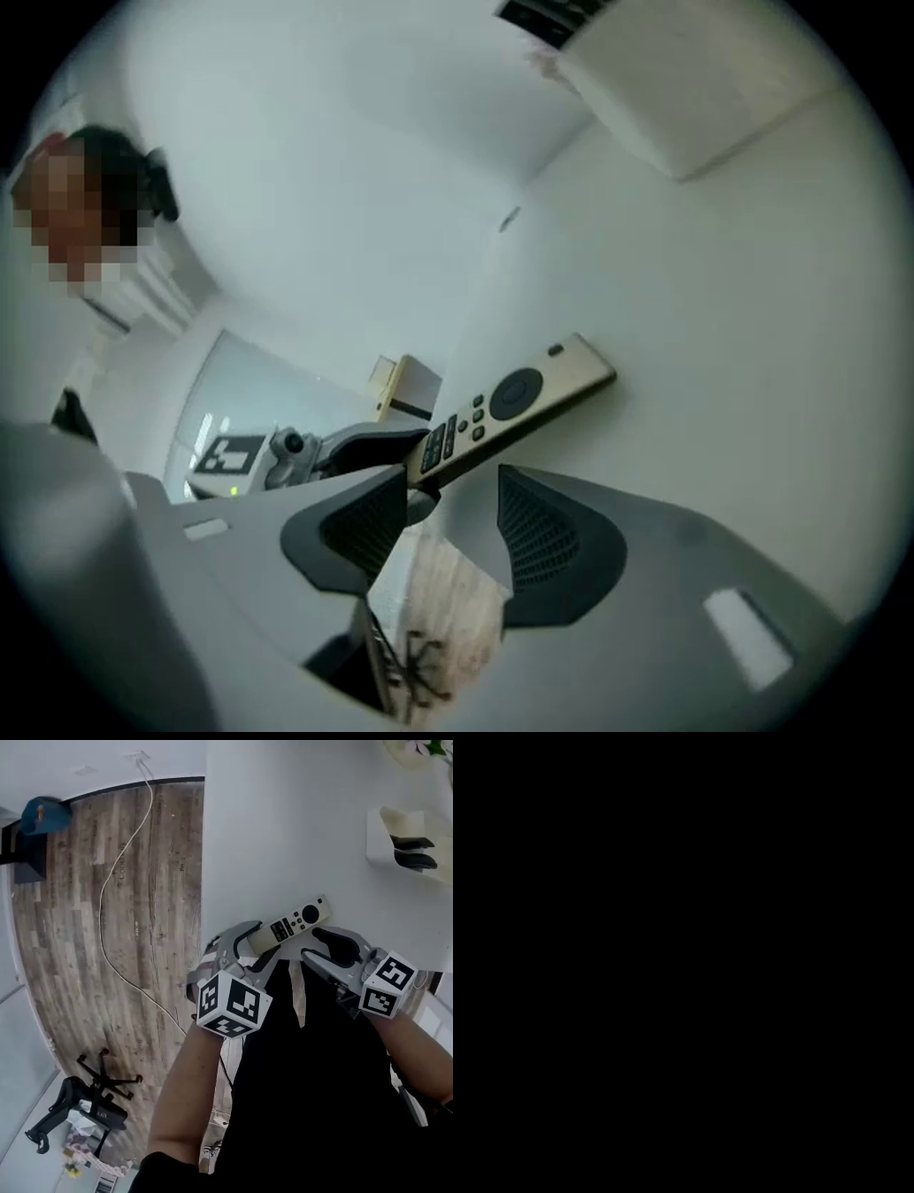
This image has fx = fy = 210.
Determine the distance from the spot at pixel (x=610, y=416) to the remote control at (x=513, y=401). approx. 5 centimeters
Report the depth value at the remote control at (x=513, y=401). approx. 11 centimeters
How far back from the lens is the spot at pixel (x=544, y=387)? approx. 10 centimeters
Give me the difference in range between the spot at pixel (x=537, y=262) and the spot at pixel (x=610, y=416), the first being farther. approx. 13 centimeters
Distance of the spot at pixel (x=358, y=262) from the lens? approx. 78 centimeters
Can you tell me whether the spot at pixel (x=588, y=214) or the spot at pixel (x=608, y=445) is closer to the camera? the spot at pixel (x=608, y=445)
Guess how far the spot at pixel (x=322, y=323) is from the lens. approx. 136 centimeters
